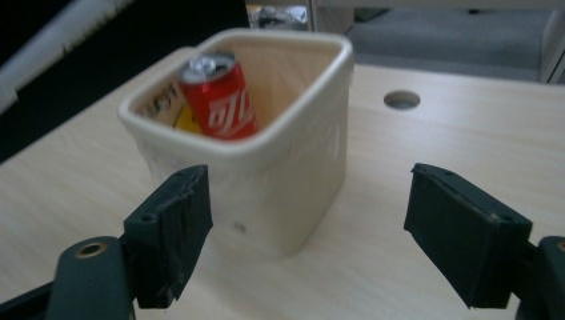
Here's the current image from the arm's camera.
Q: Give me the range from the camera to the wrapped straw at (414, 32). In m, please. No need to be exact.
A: wrapped straw not visible
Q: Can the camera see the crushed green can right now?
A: no
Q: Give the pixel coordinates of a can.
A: (220, 100)
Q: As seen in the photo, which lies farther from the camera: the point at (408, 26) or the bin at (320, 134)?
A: the point at (408, 26)
